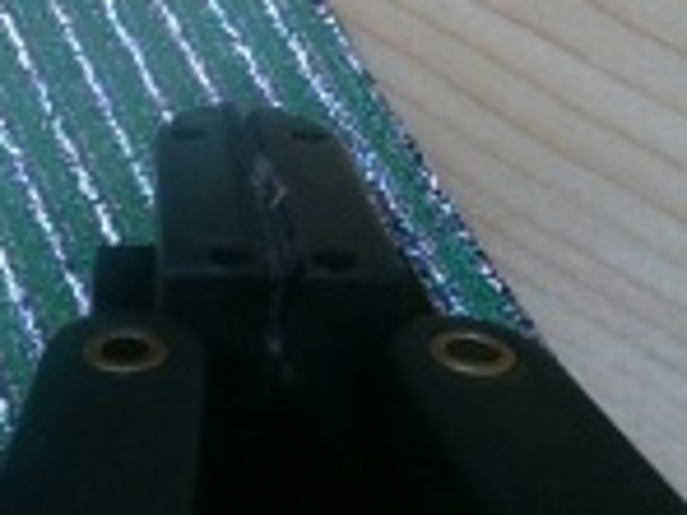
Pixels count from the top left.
<question>Can you tell me which is farther away, the surface at (434, 197) or the surface at (666, 20)?</question>
<answer>the surface at (666, 20)</answer>
<question>Give me the depth of the surface at (601, 508).</question>
<answer>6.3 centimetres</answer>
<question>Which of these two is further from the camera: the surface at (280, 276), the surface at (471, 285)?</question>
<answer>the surface at (471, 285)</answer>
<question>How far off is the surface at (550, 150) from whoever took this picture?</question>
<answer>14.4 centimetres</answer>
<question>camera to the surface at (406, 76) distance pls</question>
<answer>14.3 centimetres</answer>
<question>How far is the surface at (550, 150) to the surface at (280, 276)?</question>
<answer>7.2 centimetres</answer>
